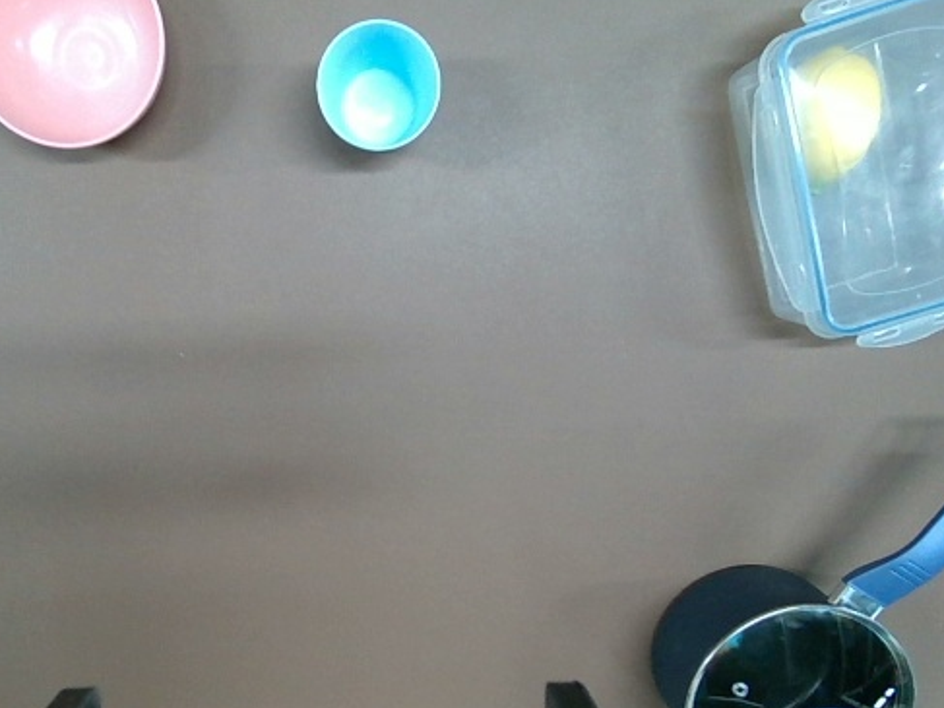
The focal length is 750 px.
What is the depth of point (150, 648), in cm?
64.1
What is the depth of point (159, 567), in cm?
62.5
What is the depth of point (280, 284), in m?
0.57
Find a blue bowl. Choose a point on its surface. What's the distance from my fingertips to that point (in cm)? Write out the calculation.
Where the fingertips would meet: at (327, 693), depth ≈ 16.4 cm
Blue bowl: at (378, 76), depth ≈ 53.2 cm
Ahead = object depth − fingertip depth = 53.2 − 16.4 = 36.8 cm
Right of the fingertips ≈ 1.2 cm
Down from the fingertips ≈ -30.4 cm
Distance = √(ahead² + right² + down²) = √(36.8² + 1.2² + (-30.4)²) = 47.7 cm
